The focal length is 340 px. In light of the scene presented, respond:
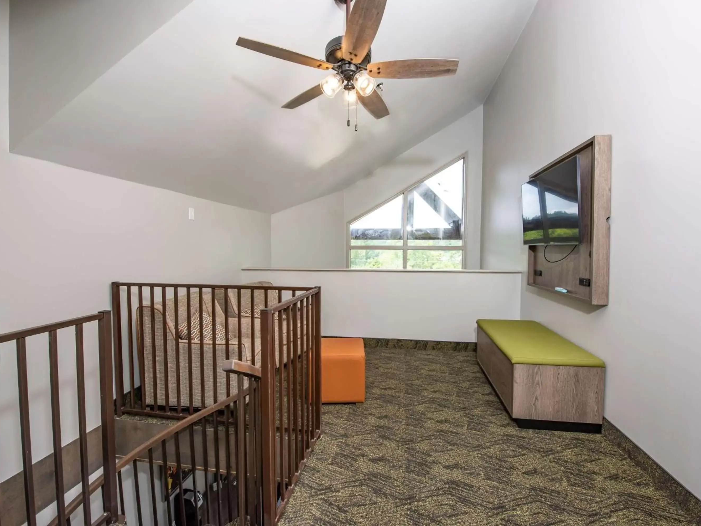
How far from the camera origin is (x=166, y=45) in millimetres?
1831

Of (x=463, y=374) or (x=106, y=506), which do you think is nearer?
(x=106, y=506)

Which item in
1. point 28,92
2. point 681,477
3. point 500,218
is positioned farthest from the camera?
point 500,218

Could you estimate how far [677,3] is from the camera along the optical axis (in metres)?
1.66

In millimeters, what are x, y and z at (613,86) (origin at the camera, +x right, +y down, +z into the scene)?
(1663, -1118, 2134)

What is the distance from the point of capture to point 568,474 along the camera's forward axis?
6.22 feet

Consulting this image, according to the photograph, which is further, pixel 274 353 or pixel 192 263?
pixel 192 263

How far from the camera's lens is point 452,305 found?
4.09 m

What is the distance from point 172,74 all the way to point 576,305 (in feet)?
10.5

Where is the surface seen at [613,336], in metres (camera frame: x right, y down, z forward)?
(1.67, 0.47, 2.14)

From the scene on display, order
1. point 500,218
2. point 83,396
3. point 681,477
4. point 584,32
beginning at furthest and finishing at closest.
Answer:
point 500,218, point 584,32, point 681,477, point 83,396

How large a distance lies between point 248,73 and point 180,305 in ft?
6.62

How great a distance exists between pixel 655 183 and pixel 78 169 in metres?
3.53

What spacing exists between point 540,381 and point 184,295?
3.13m

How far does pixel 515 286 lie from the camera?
3.95m

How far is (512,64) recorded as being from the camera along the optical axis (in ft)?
13.4

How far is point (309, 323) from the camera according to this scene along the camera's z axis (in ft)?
6.82

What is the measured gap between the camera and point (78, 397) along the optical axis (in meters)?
1.20

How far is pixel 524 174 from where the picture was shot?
3.68m

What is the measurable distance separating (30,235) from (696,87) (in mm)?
3593

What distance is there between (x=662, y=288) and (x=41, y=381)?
3591mm

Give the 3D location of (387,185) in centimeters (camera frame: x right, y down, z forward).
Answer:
(67, -141, 615)

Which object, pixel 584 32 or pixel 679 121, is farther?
pixel 584 32
